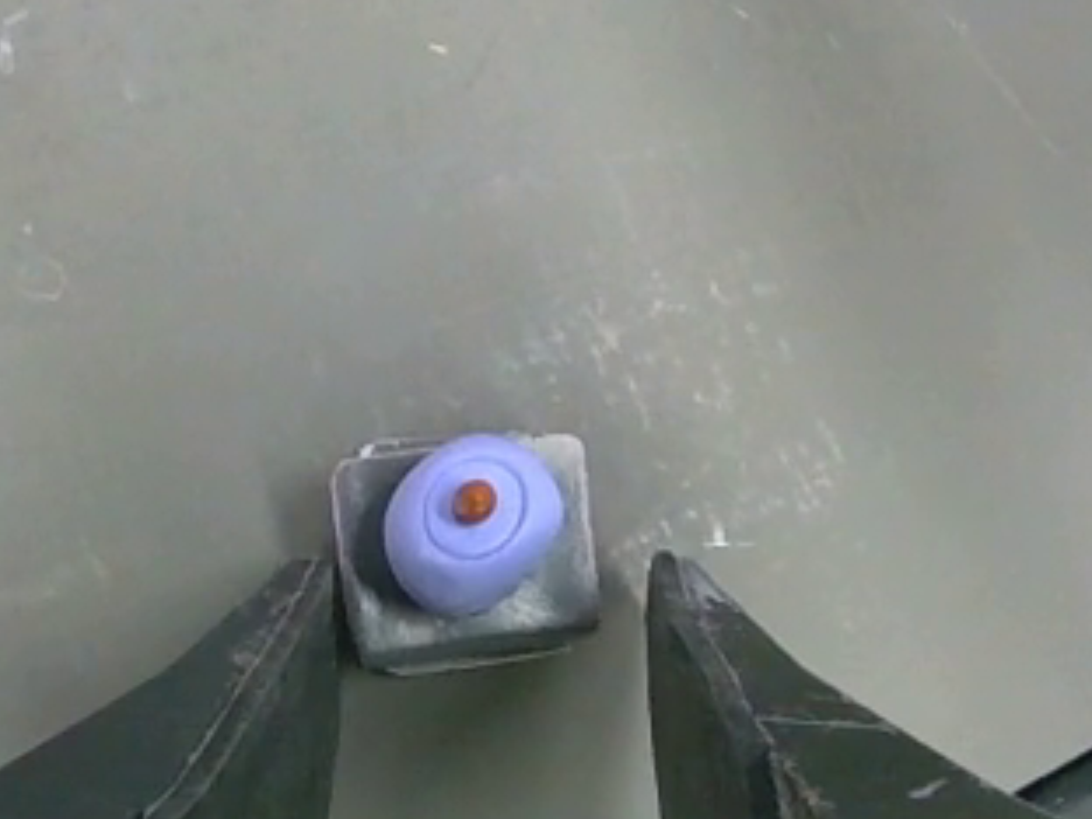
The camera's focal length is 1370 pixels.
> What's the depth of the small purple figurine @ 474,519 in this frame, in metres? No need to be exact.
0.13 metres
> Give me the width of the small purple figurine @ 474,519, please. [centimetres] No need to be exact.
2 centimetres
